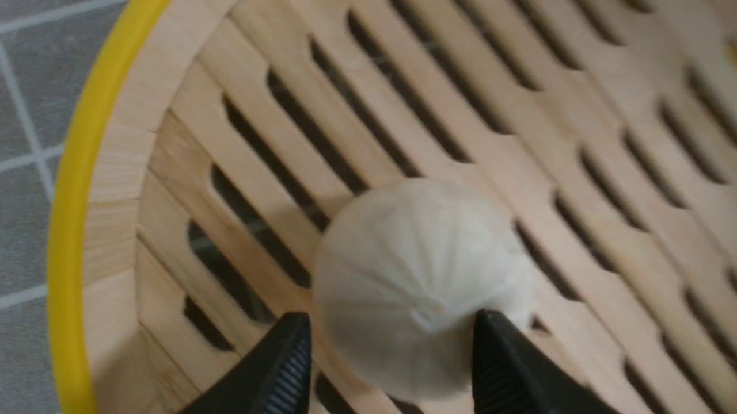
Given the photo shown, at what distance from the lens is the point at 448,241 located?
0.120 metres

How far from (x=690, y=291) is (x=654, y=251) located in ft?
0.054

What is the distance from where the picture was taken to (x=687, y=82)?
0.522 feet

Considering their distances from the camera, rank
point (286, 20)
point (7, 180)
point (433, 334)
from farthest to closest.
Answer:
point (7, 180) → point (286, 20) → point (433, 334)

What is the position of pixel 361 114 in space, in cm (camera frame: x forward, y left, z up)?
(15.2, 0.3, 2.9)

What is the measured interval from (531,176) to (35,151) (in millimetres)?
157

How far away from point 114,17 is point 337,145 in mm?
88

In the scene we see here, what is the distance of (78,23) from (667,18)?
18.4 centimetres

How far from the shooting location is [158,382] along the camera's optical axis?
14.2 cm

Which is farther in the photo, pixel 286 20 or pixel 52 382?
pixel 52 382

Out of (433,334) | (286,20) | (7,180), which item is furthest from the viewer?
(7,180)

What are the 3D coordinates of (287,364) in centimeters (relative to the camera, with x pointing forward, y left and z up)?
(9.1, 1.5, -2.7)

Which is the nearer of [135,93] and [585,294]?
[135,93]

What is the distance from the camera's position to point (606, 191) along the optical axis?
0.522 feet

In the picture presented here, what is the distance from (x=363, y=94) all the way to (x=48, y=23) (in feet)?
0.350

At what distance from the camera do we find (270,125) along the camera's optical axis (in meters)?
0.148

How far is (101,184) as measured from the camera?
12.2 centimetres

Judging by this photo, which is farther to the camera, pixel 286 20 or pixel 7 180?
pixel 7 180

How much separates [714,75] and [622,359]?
9.0cm

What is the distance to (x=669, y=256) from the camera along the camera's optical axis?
0.160m

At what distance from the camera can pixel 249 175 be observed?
14.6 cm

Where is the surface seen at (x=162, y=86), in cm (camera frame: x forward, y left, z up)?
(13.3, 5.3, 3.2)

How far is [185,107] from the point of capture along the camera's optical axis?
141mm
